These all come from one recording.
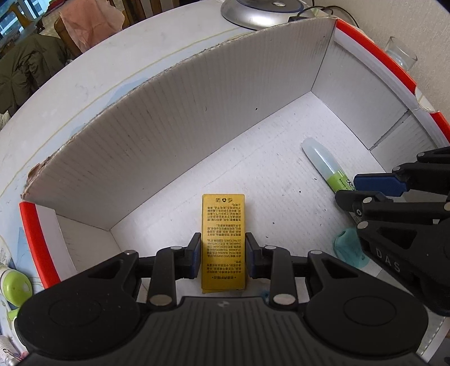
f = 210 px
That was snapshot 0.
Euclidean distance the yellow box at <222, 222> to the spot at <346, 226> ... 11.9 cm
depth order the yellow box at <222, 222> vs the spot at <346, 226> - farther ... the spot at <346, 226>
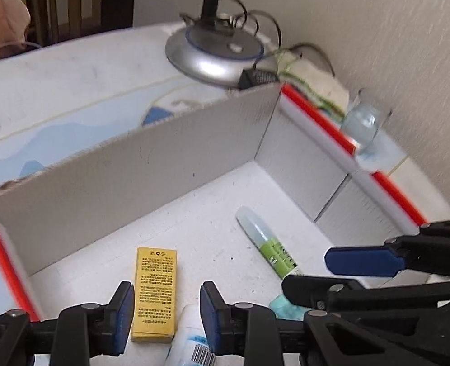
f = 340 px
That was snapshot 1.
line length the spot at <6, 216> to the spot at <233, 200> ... 22.0 cm
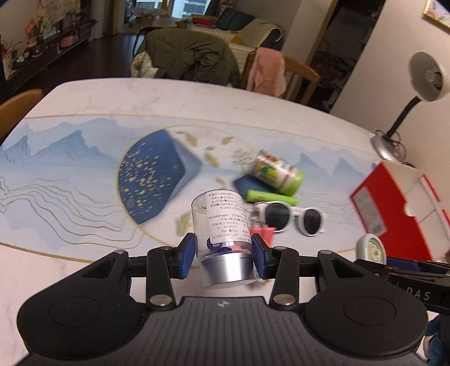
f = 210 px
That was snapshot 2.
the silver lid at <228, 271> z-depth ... 11.8 cm
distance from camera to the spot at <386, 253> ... 27.4 cm
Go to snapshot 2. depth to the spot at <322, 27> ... 144.3 cm
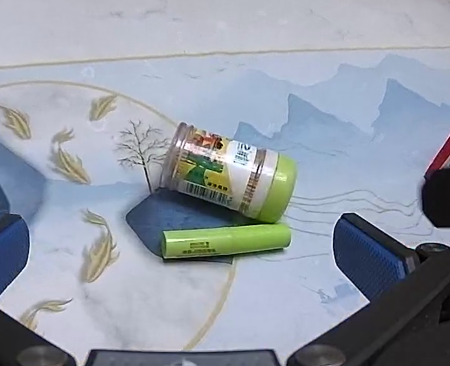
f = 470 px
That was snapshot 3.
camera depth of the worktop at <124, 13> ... 43.9 cm
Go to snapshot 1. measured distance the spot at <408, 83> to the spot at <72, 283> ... 58.1 cm
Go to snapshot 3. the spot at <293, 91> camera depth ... 41.9 cm
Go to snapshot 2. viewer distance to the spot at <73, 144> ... 29.2 cm
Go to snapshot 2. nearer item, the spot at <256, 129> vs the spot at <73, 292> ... the spot at <73, 292>
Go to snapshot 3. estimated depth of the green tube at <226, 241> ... 28.4 cm
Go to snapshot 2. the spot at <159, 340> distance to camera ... 4.2 cm
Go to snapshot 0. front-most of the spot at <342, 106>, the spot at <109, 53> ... the spot at <342, 106>
